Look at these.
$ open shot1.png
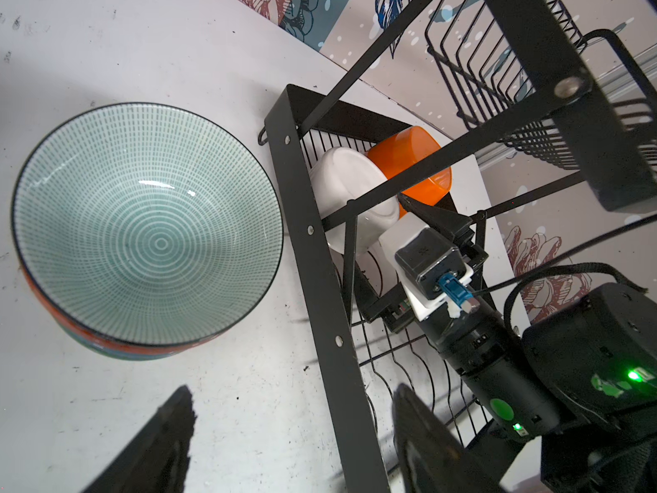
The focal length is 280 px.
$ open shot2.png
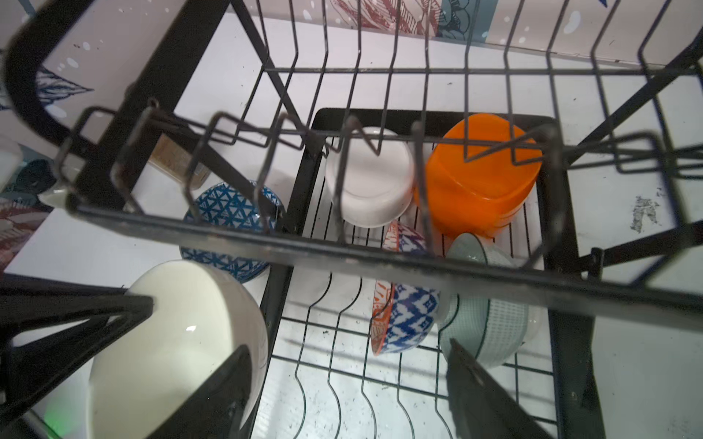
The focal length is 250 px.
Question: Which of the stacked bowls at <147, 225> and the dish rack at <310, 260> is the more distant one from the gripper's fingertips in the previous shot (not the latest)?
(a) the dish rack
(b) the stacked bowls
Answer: a

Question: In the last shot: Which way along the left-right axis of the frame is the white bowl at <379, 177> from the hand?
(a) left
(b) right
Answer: b

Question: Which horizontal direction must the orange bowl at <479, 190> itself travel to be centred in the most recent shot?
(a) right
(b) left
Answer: b

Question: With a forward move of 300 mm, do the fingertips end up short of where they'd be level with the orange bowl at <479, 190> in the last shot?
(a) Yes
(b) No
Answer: b

